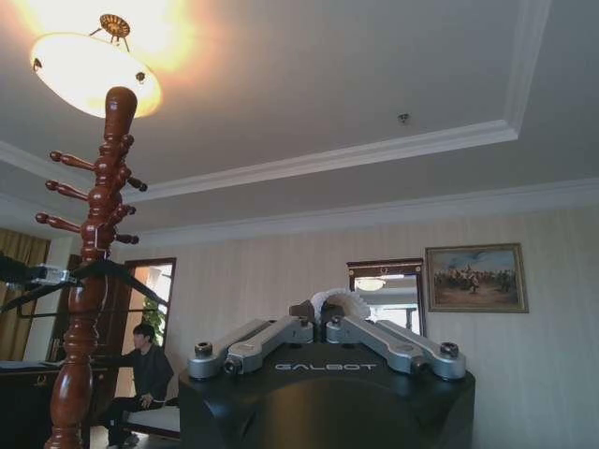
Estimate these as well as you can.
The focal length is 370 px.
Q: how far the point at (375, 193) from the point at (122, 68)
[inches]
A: 99.8 in
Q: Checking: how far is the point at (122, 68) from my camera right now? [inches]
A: 65.4 in
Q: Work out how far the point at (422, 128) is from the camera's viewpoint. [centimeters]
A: 272.0 cm
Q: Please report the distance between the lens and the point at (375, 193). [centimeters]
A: 360.3 cm
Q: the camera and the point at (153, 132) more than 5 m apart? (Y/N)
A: N
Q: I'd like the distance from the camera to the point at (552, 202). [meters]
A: 3.248 m
